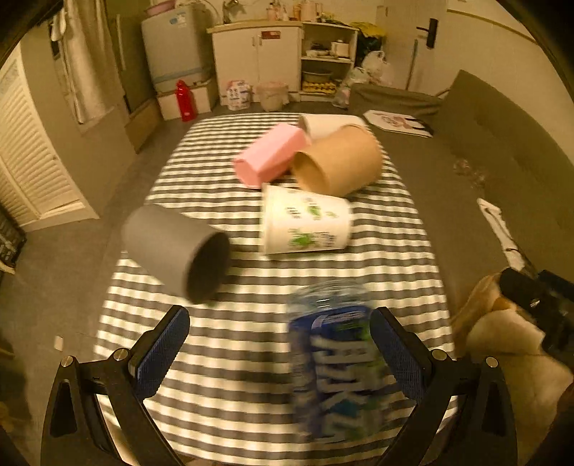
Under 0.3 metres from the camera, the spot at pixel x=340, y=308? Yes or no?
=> yes
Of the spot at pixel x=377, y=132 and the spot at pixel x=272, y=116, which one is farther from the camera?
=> the spot at pixel x=377, y=132
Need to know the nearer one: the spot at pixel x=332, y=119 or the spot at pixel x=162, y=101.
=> the spot at pixel x=332, y=119
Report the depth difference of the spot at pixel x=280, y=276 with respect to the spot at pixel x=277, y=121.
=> -0.194 metres
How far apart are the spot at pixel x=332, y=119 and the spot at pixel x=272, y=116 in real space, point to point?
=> 0.201 metres
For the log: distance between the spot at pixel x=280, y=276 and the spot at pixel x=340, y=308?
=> 0.097 metres
